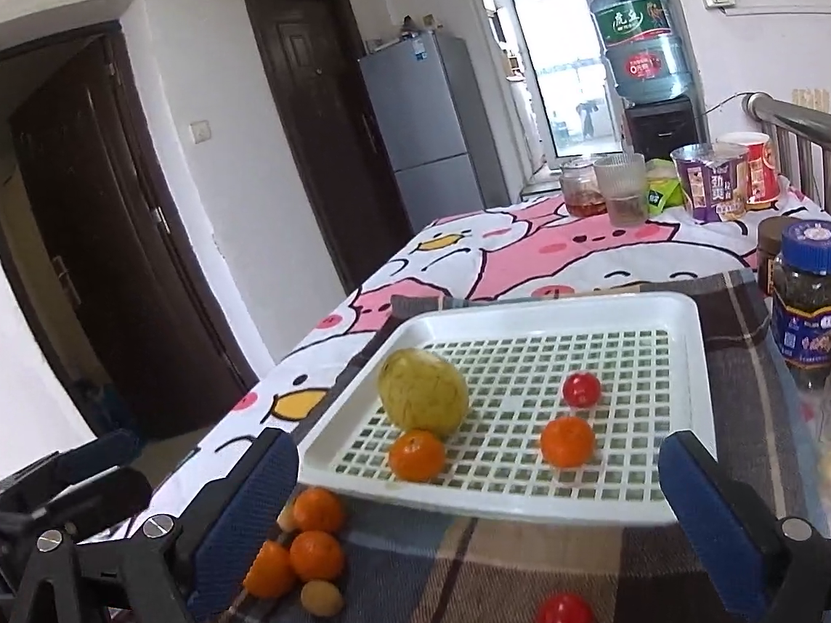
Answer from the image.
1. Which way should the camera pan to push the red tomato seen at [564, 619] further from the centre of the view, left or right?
Left.
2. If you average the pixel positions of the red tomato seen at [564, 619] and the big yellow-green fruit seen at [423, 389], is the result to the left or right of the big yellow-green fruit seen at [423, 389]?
Right.
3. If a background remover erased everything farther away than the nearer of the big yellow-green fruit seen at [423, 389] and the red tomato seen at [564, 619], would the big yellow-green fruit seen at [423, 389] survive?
No.
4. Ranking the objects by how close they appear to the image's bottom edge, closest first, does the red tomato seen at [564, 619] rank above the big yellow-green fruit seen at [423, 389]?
Yes.
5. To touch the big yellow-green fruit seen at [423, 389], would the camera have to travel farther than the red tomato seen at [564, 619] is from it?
Yes.
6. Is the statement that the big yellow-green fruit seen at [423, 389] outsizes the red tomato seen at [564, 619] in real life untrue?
No.
